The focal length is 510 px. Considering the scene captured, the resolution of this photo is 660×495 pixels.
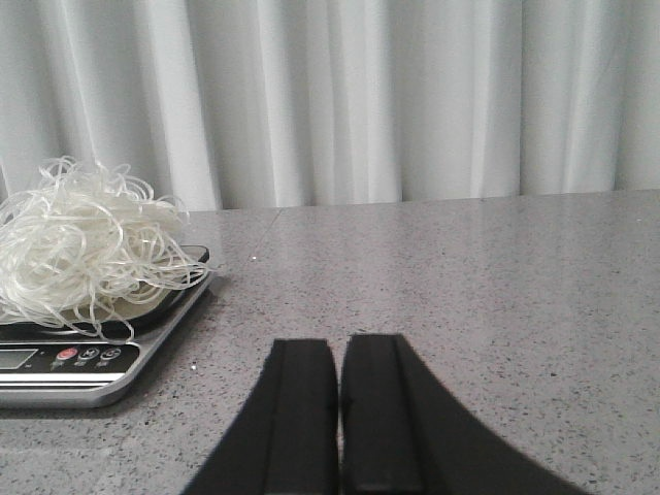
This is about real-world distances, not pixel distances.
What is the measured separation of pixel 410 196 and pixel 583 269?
12.52 inches

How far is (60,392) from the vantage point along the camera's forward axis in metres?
0.300

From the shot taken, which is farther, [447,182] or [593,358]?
[447,182]

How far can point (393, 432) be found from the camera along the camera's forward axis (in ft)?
0.257

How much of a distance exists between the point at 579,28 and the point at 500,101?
124mm

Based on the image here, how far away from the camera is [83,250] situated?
347 millimetres

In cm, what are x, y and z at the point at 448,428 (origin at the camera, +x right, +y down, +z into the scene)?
(1.8, 2.8, 7.4)

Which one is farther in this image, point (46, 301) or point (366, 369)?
point (46, 301)

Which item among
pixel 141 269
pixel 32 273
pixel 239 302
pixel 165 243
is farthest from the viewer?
pixel 239 302

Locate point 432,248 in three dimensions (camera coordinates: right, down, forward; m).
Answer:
(0.113, 0.013, 0.542)

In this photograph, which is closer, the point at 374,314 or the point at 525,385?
the point at 525,385

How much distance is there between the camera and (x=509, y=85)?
681 mm

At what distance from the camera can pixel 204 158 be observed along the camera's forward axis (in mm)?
737

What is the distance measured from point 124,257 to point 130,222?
3.1 cm

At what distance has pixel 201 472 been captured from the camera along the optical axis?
0.068 meters

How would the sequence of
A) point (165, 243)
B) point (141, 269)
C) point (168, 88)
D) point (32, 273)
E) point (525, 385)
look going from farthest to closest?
1. point (168, 88)
2. point (165, 243)
3. point (141, 269)
4. point (32, 273)
5. point (525, 385)

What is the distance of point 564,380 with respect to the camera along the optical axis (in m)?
0.310

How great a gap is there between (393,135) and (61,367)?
1.709ft

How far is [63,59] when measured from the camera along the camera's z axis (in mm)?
731

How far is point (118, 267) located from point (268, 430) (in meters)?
0.313

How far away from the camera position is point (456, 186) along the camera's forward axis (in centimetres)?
73.3

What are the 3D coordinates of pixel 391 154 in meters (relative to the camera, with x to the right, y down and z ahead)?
(0.091, -0.115, 0.719)

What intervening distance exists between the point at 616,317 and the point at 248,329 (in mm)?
275
